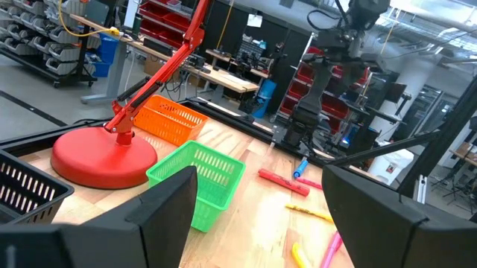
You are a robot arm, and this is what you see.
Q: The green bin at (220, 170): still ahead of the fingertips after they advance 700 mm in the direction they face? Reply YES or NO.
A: NO
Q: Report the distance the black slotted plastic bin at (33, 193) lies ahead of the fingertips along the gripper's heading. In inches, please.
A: about 4.6 in
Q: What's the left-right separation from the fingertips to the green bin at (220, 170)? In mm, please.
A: 47 mm to the left
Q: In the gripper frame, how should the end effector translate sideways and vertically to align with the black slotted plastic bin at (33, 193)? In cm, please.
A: 22.6 cm to the left, 8.5 cm down
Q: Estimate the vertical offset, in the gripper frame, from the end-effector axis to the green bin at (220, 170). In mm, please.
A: 153 mm down
